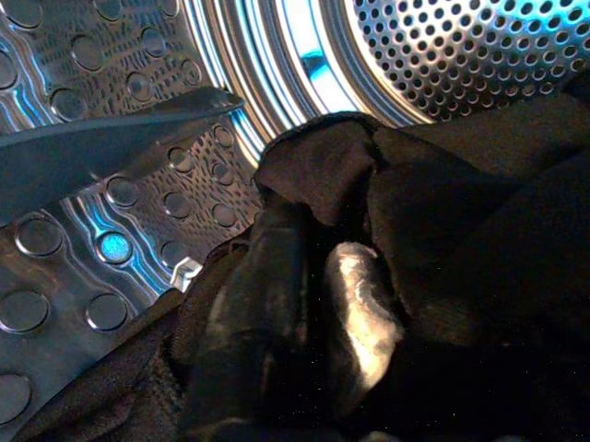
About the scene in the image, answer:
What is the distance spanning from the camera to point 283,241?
0.246 feet

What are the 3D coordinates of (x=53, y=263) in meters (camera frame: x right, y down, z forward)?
(-0.142, 0.028, 0.218)

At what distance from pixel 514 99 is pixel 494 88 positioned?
21mm

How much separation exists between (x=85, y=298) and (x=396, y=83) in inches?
14.12

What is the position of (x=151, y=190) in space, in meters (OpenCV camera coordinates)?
(-0.115, -0.021, 0.297)

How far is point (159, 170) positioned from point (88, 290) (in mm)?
118

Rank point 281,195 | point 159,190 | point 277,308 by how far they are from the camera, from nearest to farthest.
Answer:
point 277,308, point 281,195, point 159,190

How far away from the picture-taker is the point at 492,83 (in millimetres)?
361

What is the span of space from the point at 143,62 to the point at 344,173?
0.310 metres

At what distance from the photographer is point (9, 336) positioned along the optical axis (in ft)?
0.588

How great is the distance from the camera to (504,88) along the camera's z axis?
35.6 centimetres

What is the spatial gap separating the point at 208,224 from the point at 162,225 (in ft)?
0.147

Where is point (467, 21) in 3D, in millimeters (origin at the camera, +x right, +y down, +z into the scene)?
(165, -187, 355)

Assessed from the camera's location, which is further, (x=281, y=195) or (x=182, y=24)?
(x=182, y=24)

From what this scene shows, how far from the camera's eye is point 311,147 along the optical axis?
94mm

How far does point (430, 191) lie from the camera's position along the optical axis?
73 mm

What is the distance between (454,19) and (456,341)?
1.283 ft

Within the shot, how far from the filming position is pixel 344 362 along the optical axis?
0.061 meters

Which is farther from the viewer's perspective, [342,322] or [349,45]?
[349,45]

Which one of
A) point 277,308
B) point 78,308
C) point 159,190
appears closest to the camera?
point 277,308

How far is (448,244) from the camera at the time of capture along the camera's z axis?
64 mm

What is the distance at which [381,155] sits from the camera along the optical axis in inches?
3.44

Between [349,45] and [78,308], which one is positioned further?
[349,45]
